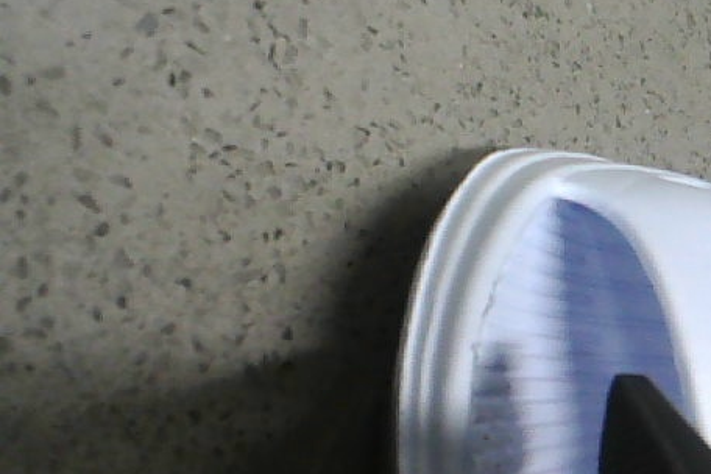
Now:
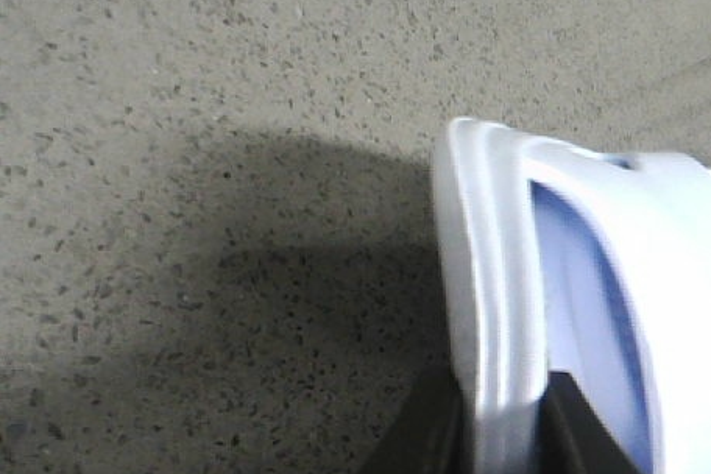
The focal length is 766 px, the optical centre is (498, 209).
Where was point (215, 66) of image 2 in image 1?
[518, 61]
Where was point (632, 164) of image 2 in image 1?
moved
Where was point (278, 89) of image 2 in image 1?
[570, 91]
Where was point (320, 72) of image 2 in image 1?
[608, 74]
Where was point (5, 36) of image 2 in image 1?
[339, 16]
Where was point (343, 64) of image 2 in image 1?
[629, 67]
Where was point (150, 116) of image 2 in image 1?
[459, 113]
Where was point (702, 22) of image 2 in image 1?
out of view
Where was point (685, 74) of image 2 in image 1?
out of view
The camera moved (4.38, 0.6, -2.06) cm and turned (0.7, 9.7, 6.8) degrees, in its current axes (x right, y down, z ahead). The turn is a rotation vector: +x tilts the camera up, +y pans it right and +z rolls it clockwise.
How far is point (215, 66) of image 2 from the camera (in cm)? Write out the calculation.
Same point in image 1: (518, 61)
Lens distortion: small
Without the rotation = (518, 61) rotated by (-0.7, -9.7, -6.8) degrees = (371, 75)
Disparity in x = 371 − 215 = 156 px
Pixels from centre = 371 − 498 = -127 px
Depth = (focal length × move right − pixels from centre × move ahead) / disparity = (766 × 4.38 − (-127) × (-2.06)) / 156 = (3355.08 − 261.62) / 156 = 3093.46 / 156 = 19.8 cm
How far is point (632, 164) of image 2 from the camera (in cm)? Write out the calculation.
Same point in image 1: it moved, so can't triangulate
Depth by eye ≈ 18.2 cm
